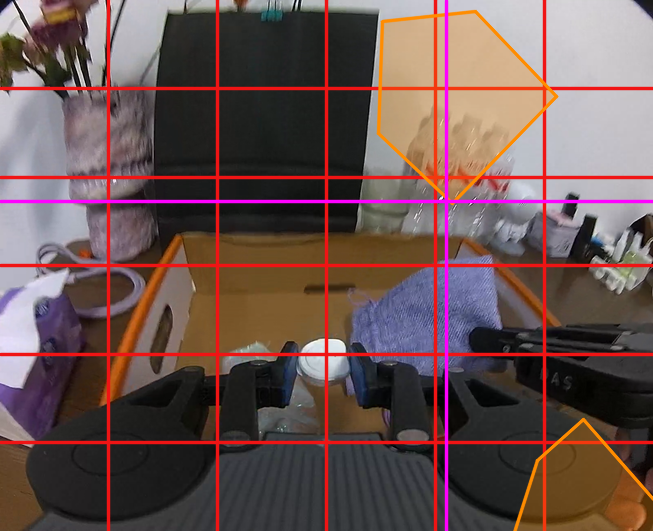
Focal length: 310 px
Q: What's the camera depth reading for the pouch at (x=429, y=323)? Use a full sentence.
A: From the lens, the pouch at (x=429, y=323) is about 22.0 centimetres away.
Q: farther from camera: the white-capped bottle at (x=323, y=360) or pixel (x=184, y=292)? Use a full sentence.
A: Of the two, the white-capped bottle at (x=323, y=360) and pixel (x=184, y=292), the farther is pixel (x=184, y=292).
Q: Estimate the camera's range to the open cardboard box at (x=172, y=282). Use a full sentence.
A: The distance between the lens and the open cardboard box at (x=172, y=282) is 24.8 centimetres.
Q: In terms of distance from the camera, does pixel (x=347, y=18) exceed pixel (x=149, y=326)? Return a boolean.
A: True
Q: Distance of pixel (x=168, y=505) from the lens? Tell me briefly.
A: The range from the camera to pixel (x=168, y=505) is 3.6 centimetres.
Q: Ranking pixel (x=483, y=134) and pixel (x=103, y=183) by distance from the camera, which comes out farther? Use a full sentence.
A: Out of pixel (x=483, y=134) and pixel (x=103, y=183), the one further from the camera is pixel (x=483, y=134).
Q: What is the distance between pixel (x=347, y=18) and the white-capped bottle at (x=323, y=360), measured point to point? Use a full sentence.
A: The real-world distance between pixel (x=347, y=18) and the white-capped bottle at (x=323, y=360) is approximately 34.2 centimetres.
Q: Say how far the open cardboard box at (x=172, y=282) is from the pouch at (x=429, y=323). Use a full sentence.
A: The 3D distance between the open cardboard box at (x=172, y=282) and the pouch at (x=429, y=323) comes to 21.9 centimetres.
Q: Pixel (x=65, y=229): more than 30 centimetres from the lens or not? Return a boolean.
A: True
